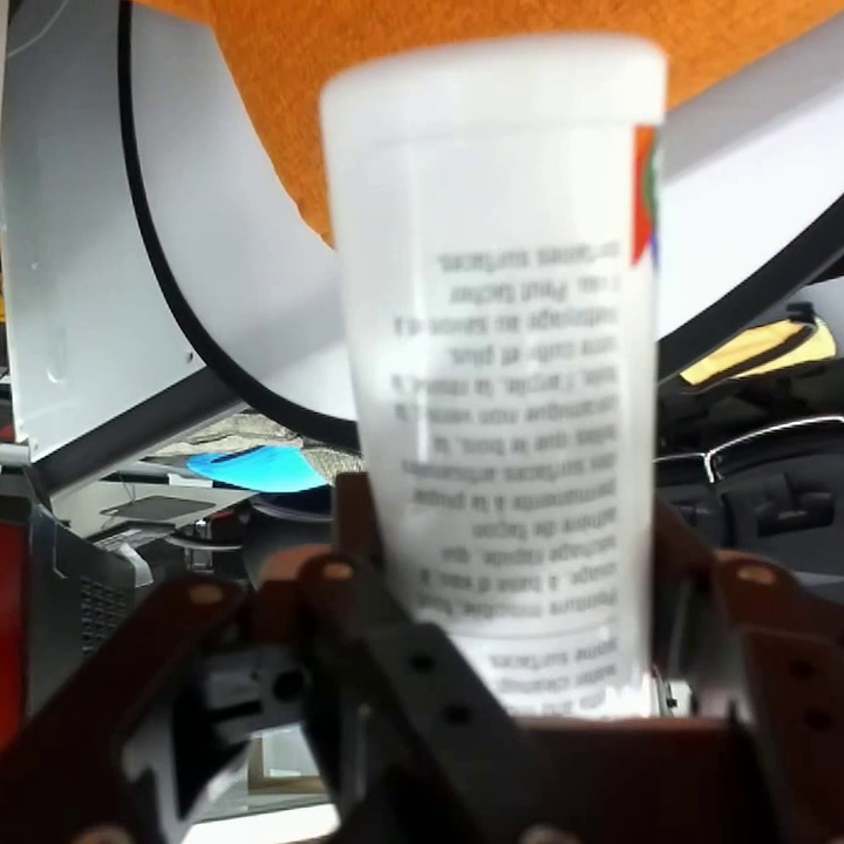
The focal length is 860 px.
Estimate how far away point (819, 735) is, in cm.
8.5
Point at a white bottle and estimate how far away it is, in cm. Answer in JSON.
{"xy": [485, 133], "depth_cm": 11.2}
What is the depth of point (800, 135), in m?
0.56
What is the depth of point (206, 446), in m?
1.26
